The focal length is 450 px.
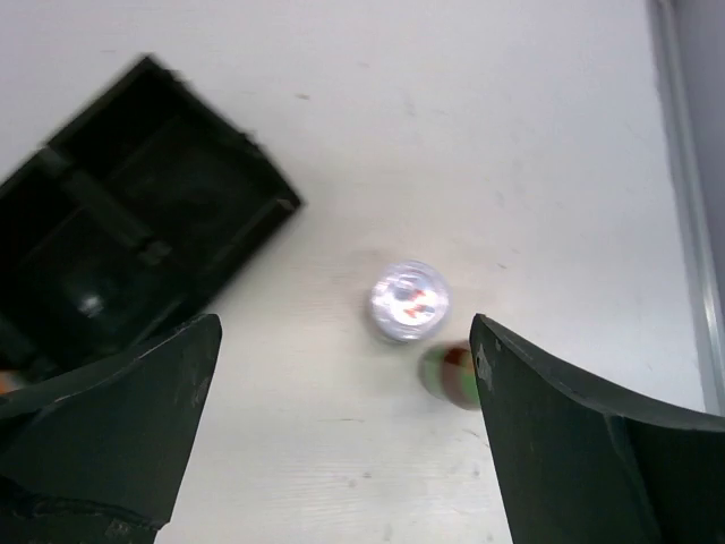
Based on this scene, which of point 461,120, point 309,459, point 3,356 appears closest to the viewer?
point 3,356

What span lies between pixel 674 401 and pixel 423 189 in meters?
0.319

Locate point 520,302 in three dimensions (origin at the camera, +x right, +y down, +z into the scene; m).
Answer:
(0.154, 0.023, 0.434)

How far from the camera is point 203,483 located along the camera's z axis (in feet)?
1.286

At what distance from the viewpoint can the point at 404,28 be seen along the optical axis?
1.571ft

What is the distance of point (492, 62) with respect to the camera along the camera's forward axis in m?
0.477

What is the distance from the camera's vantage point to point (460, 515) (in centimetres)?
39.7

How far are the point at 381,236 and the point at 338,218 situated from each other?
4.6cm

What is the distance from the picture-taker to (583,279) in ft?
1.445

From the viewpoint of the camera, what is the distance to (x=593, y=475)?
0.073 metres

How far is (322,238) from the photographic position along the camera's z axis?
1.428 ft

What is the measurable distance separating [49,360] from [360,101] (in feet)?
1.199

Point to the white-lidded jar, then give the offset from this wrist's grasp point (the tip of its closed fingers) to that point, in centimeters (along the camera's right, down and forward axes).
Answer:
(409, 300), offset (4.1, 0.0, 18.3)

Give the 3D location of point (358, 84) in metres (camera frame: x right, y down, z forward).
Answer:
(-0.005, -0.204, 0.465)

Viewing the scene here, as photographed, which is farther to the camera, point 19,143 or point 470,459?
point 19,143

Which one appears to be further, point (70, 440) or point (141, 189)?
point (141, 189)

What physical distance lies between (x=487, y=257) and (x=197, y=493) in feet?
1.137

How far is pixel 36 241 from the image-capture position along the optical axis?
412mm
